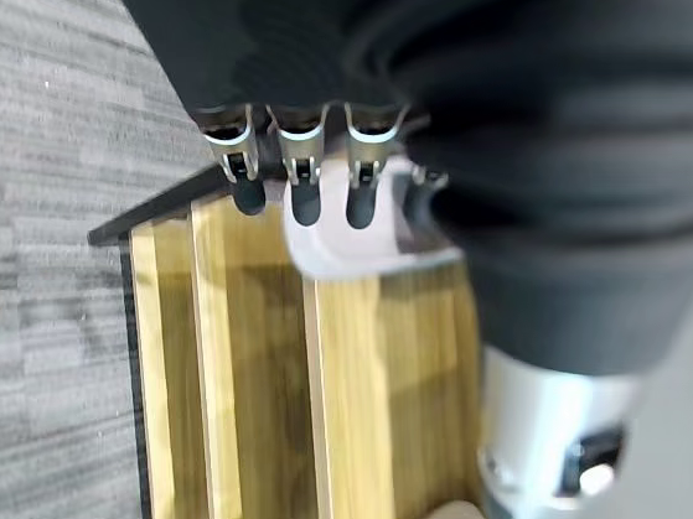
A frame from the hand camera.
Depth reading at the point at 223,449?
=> roughly 41.8 cm
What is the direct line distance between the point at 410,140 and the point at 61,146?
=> roughly 68.6 cm
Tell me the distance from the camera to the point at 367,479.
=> roughly 32.6 cm
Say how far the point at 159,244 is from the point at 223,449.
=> roughly 30.3 cm
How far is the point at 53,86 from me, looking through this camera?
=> roughly 59.0 cm
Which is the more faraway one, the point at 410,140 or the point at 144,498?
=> the point at 144,498
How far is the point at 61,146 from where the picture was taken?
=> roughly 58.8 cm
